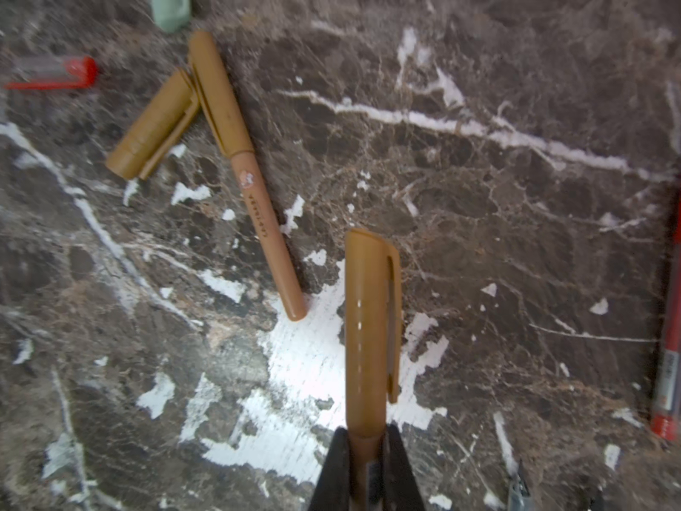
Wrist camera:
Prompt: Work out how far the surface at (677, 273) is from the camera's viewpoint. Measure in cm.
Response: 12.0 cm.

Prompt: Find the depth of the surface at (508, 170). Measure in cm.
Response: 13.4 cm.

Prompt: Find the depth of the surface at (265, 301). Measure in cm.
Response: 15.3 cm.

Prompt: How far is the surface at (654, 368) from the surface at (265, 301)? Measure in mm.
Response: 194 mm.

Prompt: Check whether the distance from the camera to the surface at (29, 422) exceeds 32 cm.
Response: No.

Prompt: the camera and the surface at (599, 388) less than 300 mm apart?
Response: Yes.

